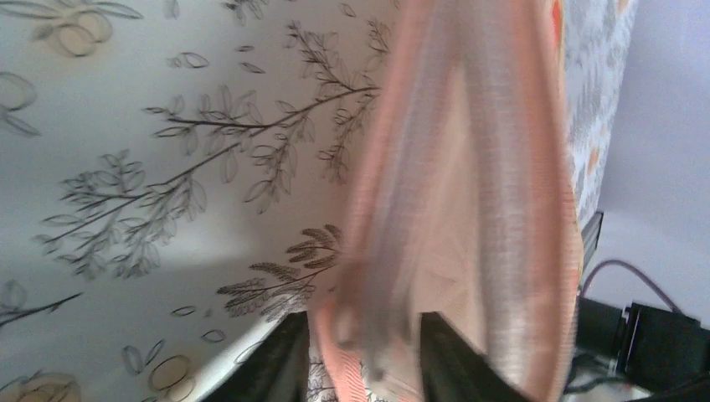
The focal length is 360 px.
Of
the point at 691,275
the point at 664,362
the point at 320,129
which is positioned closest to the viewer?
the point at 320,129

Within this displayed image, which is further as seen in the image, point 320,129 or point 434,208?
point 434,208

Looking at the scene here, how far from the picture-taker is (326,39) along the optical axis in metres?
0.100

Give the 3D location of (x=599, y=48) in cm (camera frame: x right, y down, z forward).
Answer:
(25.7, -16.0, 37.9)

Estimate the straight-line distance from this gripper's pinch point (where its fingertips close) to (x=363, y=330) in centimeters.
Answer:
3.8

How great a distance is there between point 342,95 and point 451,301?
0.324 feet

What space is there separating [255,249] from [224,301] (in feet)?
0.048

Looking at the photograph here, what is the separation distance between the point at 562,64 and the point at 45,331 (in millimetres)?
327

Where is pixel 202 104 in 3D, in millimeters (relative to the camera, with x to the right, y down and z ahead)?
(-33, -21, 78)

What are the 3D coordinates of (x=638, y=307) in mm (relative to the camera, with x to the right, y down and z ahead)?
(318, 122, 404)

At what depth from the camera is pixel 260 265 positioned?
0.098 meters

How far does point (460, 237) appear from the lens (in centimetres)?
15.4

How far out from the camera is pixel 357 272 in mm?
128

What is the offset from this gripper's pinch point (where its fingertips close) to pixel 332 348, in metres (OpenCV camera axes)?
(-0.010, 0.018, 0.032)

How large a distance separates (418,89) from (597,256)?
73.2cm

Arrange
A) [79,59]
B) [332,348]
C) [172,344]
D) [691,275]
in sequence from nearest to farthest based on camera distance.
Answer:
[79,59] → [172,344] → [332,348] → [691,275]

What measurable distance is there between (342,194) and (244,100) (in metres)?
0.045

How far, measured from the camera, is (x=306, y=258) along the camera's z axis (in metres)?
0.111

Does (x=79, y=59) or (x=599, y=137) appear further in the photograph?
(x=599, y=137)

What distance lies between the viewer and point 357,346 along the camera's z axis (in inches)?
5.18

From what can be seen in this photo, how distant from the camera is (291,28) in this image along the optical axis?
0.300ft

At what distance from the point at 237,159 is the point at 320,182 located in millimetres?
29

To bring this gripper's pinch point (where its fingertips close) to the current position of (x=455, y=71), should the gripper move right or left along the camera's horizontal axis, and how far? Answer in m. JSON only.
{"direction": "right", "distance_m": 0.037}

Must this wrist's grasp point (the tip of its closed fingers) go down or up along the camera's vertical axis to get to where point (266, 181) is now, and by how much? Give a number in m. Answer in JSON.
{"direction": "up", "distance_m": 0.039}

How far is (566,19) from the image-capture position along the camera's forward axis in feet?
0.871

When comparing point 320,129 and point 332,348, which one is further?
point 332,348

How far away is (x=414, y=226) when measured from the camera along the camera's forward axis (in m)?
0.136
